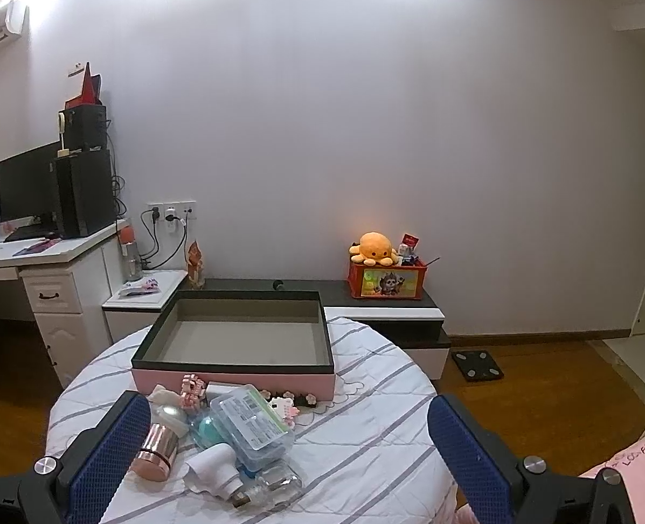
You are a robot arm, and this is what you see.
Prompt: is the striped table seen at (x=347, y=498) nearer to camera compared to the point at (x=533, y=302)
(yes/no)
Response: Yes.

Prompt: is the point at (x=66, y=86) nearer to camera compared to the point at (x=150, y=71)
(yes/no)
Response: Yes.

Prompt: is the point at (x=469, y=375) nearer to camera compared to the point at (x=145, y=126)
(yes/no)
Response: No.

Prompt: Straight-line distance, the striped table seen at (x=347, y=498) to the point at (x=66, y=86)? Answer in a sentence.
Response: The actual distance between the striped table seen at (x=347, y=498) and the point at (x=66, y=86) is close to 1.73 metres.

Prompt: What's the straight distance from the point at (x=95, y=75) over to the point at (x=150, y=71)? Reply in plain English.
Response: Straight-line distance, the point at (x=95, y=75) to the point at (x=150, y=71): 0.33 metres.

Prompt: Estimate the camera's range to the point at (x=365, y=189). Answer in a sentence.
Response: The distance between the lens and the point at (x=365, y=189) is 1.53 metres.

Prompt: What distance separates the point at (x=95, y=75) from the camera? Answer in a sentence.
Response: The camera's distance to the point at (x=95, y=75) comes out to 1.20 metres.

